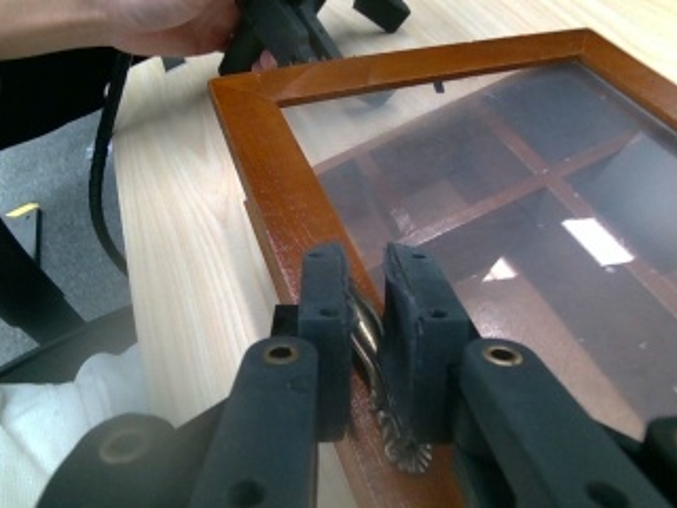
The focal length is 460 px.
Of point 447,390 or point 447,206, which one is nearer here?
point 447,390

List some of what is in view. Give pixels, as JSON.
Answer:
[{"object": "small metal clasp", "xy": [367, 337]}, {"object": "glass", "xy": [561, 212]}]

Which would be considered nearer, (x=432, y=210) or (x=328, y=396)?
(x=328, y=396)

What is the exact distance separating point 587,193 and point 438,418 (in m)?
0.161

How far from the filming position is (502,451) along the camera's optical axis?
0.060 metres

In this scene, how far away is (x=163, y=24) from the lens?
29.7cm

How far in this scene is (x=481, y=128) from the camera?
0.228 meters

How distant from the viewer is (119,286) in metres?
1.187

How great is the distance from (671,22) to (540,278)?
0.255m

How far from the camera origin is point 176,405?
0.787 feet

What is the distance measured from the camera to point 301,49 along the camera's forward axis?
0.290m

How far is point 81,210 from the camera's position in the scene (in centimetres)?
137.8

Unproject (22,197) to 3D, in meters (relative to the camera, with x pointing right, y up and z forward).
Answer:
(-1.048, 0.186, 1.478)

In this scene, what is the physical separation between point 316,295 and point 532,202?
0.145 meters

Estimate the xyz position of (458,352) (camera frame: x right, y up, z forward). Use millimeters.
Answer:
(21, -17, 80)

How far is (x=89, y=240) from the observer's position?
1.304 meters

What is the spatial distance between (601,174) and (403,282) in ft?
0.546

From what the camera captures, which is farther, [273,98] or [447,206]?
[273,98]
